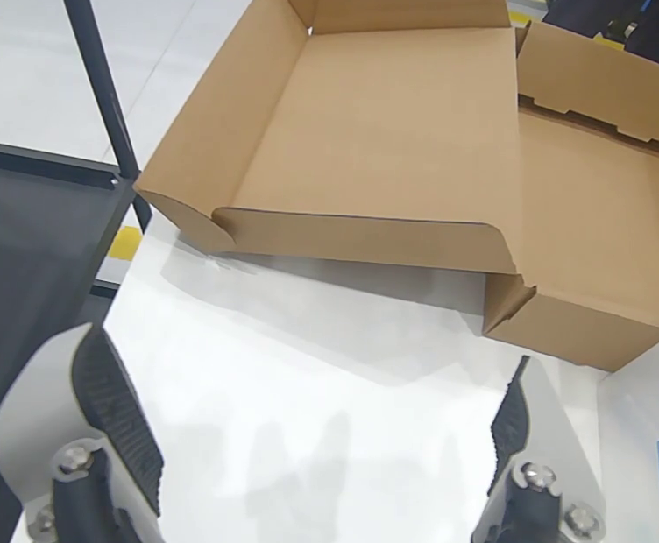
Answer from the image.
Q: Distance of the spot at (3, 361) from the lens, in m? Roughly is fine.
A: 0.40 m.
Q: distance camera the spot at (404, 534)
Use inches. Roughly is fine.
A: 9 in.
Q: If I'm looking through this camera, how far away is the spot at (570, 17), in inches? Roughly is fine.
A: 35 in.
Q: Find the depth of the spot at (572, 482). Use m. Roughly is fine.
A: 0.08 m.
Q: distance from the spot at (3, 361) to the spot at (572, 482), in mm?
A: 508 mm.
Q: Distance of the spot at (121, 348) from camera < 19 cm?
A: No.
